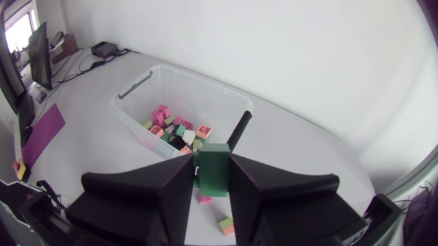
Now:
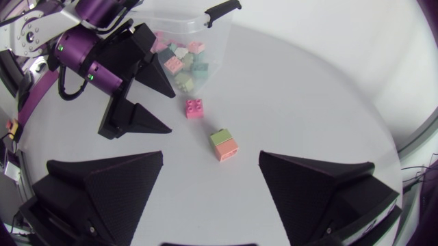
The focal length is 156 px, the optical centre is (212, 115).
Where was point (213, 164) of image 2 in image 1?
[219, 237]
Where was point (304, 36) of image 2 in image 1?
[303, 105]
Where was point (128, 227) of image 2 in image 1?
on the gripper
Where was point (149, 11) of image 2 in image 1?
[158, 85]
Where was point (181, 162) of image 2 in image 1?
[196, 236]
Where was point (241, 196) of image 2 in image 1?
out of view
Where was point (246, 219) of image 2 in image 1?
out of view
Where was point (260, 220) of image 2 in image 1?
out of view
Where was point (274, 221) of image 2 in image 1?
out of view
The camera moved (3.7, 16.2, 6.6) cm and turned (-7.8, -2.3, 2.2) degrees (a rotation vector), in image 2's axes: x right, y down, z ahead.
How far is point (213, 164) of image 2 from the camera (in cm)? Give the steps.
Same point in image 1: (219, 237)
Lens distortion: too large to triangulate
Depth ≈ 25.1 cm
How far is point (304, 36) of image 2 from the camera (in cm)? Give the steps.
Same point in image 1: (303, 105)
Lens distortion: too large to triangulate
Depth ≈ 44.2 cm
